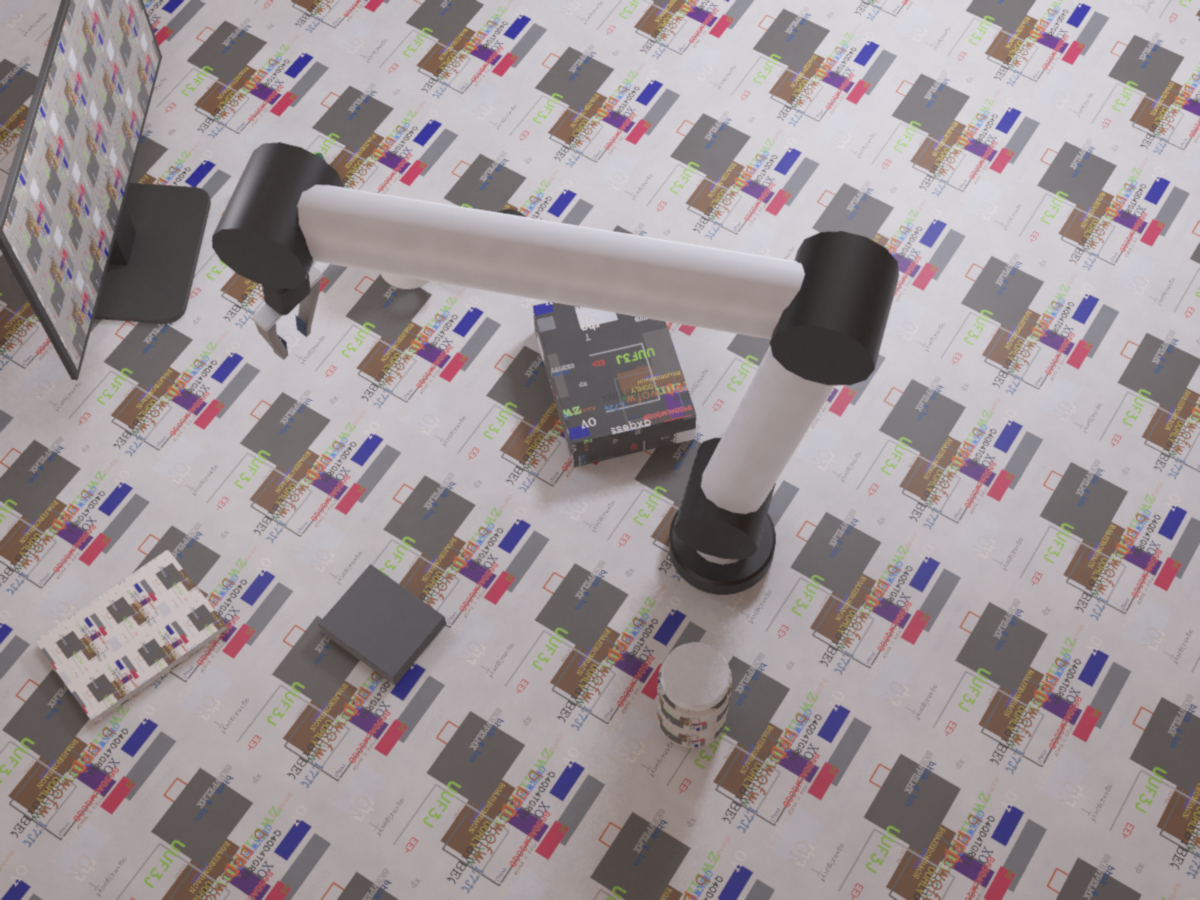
How far is it from pixel (157, 620) over to the box located at (382, 624) in m? A rough figure will do. Digits only.
0.3
How far does the camera sit from the box located at (382, 624) in m? A rough figure will do. Digits only.
2.1
Please tell me the depth of the book located at (131, 636) as seen from the camera. In m, please. A rough figure will do. Digits only.
2.1
How far would I have to move to get from the monitor located at (89, 184) to the book located at (131, 636) in a straight line in m? A rough figure will do. Digits only.
0.6
Measured from the camera, is pixel (30, 58) farther than the monitor located at (89, 184)?
Yes
Of pixel (382, 607) and pixel (812, 259), which has the smaller depth?
pixel (812, 259)
At what distance from the camera does pixel (739, 340) appear in m? A rough figure will do. Digits only.
2.3
